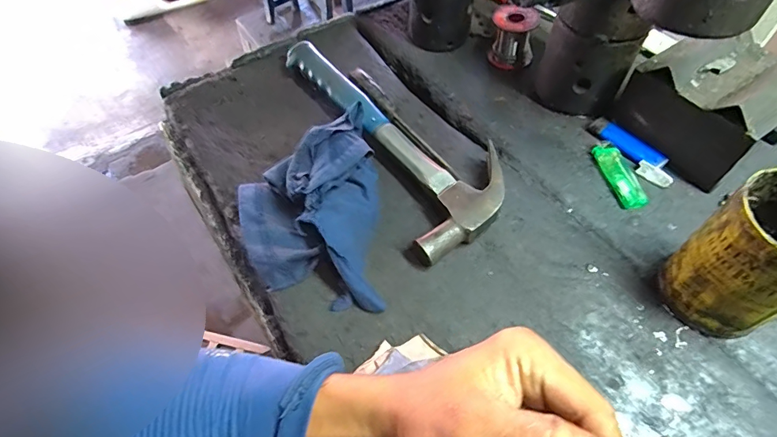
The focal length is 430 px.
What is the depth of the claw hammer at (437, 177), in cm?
46.7
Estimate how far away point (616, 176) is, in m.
0.41
